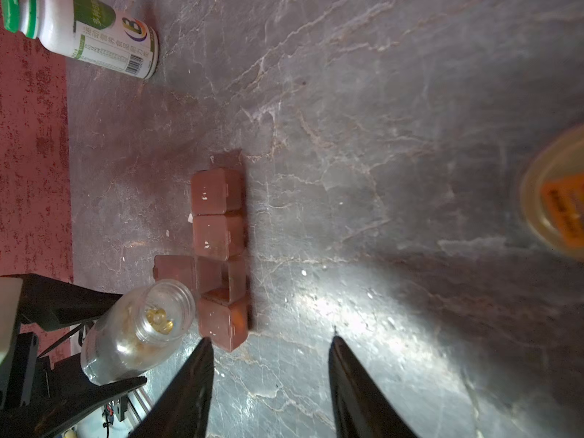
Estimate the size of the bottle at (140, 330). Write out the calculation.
True size ≈ 8.8 cm
Edge pixels: (90, 380), (186, 287)
Apparent size = √((186 − 90)² + (380 − 287)²) = 134 px
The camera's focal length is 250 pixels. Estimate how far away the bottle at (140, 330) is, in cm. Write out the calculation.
Distance = focal length × true size / apparent size = 250 × 8.8 / 134 = 16.4 cm
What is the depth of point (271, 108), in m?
0.16
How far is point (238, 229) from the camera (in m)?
0.17
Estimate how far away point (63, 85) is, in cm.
58.1
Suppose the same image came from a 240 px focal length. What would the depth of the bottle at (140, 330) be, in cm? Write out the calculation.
Distance = focal length × true size / apparent size = 240 × 8.8 / 134 = 15.8 cm
